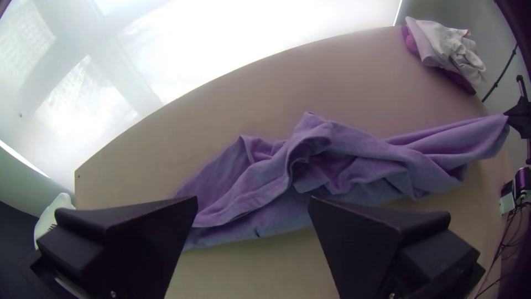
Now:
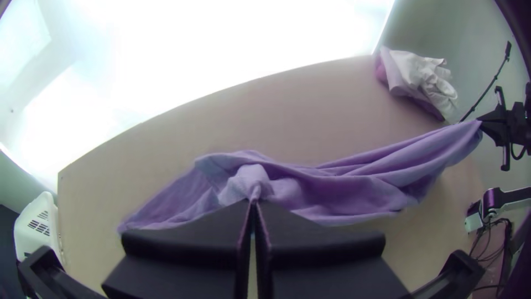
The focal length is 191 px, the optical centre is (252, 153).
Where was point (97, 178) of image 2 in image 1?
[116, 171]
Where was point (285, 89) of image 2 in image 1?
[316, 60]
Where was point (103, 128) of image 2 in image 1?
[122, 120]
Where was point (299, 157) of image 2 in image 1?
hidden
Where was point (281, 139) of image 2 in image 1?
[319, 113]
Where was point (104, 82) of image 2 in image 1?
[118, 72]
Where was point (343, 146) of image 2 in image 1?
[384, 119]
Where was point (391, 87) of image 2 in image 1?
[423, 58]
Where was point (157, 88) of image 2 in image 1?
[176, 73]
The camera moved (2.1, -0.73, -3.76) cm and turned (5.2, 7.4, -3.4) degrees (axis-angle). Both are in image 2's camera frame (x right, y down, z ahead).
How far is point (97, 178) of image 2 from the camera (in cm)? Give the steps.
In image 1: (116, 171)
Lens distortion: too large to triangulate
Depth by eye ≈ 30.2 cm
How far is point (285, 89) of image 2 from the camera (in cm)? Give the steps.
In image 1: (316, 60)
Lens distortion: too large to triangulate
Depth by eye ≈ 42.2 cm
